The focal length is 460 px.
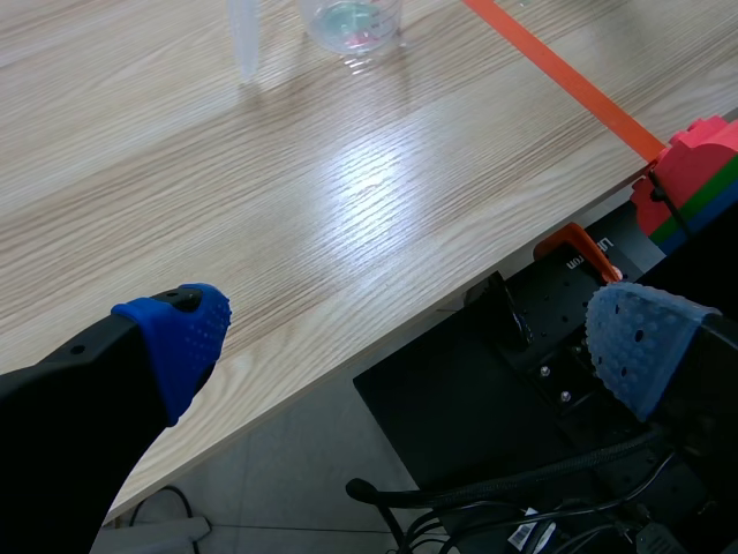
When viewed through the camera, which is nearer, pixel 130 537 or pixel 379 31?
pixel 379 31

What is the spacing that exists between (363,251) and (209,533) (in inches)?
32.71

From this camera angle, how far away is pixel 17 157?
0.307 meters

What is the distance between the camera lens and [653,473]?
40.1 centimetres

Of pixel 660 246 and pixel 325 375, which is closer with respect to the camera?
pixel 325 375

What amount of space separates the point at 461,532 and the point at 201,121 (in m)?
0.411

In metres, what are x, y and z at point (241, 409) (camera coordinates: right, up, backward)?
(-0.069, -0.064, -0.238)

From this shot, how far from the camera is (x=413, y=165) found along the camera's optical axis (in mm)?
297

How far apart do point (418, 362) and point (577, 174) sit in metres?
0.262

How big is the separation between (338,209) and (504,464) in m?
0.306

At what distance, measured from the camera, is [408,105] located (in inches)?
12.53

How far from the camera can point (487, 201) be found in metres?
0.286

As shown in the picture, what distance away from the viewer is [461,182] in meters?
0.292

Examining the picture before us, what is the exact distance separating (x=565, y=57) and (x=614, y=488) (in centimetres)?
37.0

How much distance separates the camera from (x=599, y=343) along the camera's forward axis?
0.338ft

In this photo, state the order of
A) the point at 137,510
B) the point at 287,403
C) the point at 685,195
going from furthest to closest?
the point at 137,510 → the point at 685,195 → the point at 287,403

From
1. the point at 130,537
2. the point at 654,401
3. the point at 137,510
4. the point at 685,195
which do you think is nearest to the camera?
the point at 654,401

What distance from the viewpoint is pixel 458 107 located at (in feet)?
1.038

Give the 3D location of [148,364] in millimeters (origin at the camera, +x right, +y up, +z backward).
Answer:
(-42, -14, -84)

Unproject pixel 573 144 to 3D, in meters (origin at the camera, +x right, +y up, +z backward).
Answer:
(0.134, 0.095, -0.302)

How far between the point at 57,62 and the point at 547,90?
36.8 cm

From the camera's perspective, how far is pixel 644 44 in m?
0.337

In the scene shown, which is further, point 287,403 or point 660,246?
point 660,246
